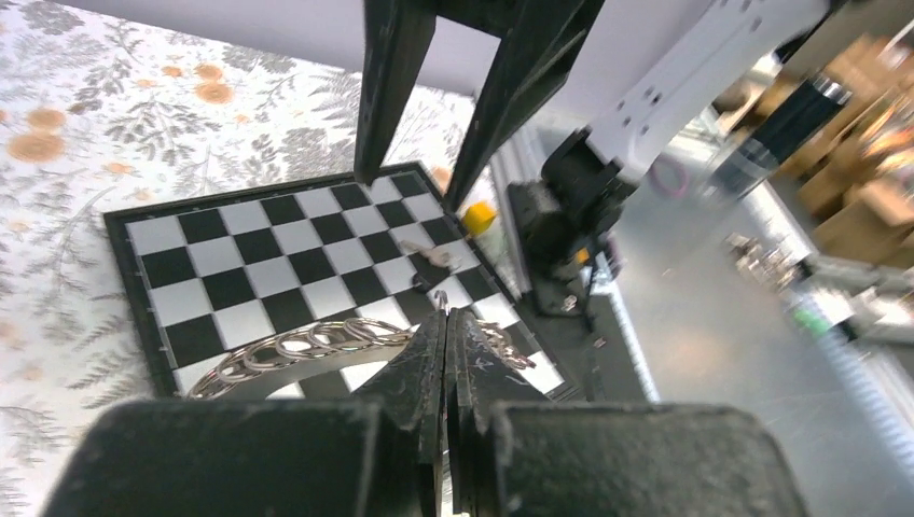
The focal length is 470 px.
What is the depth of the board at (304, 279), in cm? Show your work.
Real size ~ 32.8 cm
Opposite edges: (122, 281), (499, 278)
Apparent size = sqrt((499 - 122)**2 + (281 - 278)**2) = 377 px
Depth = focal length * real size / apparent size = 470 * 32.8 / 377 = 40.9 cm
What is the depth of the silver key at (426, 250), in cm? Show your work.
Real size ~ 5.1 cm
Opposite edges: (408, 240), (451, 264)
Apparent size = sqrt((451 - 408)**2 + (264 - 240)**2) = 49 px
Depth = focal length * real size / apparent size = 470 * 5.1 / 49 = 48.9 cm
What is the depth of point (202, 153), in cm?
48.1
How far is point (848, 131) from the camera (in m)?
2.94
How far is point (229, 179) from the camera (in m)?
0.47
